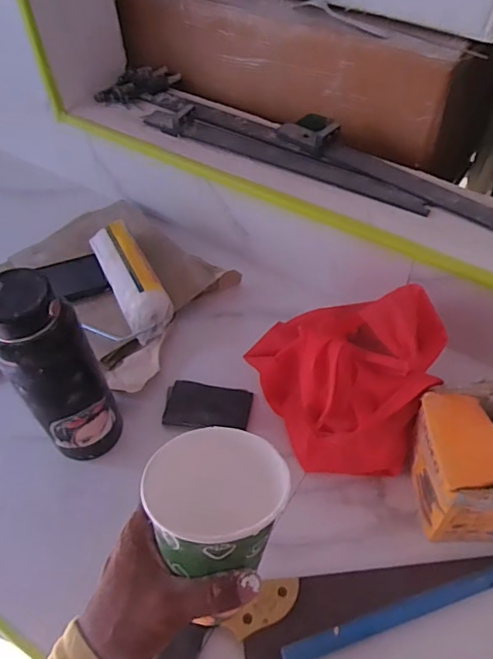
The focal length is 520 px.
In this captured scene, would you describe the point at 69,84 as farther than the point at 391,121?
Yes

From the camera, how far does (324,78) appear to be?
0.85m

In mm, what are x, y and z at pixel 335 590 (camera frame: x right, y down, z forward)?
(100, 292, 582)

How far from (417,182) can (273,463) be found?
23.37 inches

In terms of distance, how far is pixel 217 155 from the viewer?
87.1cm

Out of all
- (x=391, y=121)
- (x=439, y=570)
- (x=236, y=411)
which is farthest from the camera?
(x=391, y=121)

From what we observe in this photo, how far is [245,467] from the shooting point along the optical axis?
0.34 meters

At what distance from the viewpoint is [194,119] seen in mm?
922

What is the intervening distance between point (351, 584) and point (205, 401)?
0.29 metres

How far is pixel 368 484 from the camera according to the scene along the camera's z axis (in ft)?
2.18

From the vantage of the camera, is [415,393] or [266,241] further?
[266,241]

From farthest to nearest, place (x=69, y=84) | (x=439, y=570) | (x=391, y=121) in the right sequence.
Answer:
(x=69, y=84), (x=391, y=121), (x=439, y=570)

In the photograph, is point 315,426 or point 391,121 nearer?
point 315,426

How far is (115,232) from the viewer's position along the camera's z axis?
0.86m

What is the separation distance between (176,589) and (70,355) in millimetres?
296

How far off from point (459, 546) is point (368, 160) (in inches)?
22.36

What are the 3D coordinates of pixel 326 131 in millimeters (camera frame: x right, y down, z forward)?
(129, -316, 823)

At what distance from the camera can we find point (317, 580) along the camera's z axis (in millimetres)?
584

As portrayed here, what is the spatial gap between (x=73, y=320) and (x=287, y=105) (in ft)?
1.97

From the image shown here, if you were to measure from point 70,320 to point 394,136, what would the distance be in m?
0.61

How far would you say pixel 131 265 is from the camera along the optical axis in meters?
0.82

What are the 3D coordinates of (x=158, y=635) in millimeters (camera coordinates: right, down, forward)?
(-53, 184, 318)

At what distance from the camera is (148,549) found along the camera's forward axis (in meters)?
0.35
